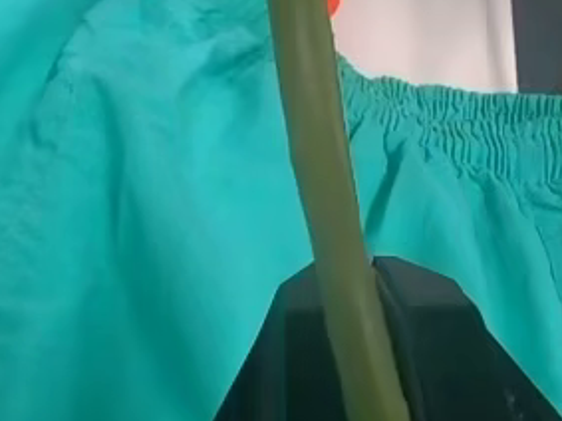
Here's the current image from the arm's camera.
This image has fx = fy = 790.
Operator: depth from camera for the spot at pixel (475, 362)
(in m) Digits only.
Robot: 0.069
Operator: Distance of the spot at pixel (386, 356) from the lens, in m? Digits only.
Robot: 0.065
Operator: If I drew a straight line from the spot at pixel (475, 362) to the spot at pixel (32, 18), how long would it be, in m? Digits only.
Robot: 0.184
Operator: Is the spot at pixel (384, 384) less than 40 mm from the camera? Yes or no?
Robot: No
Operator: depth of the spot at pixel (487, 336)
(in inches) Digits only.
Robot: 2.8
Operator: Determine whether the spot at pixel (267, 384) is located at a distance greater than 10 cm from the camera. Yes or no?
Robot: No
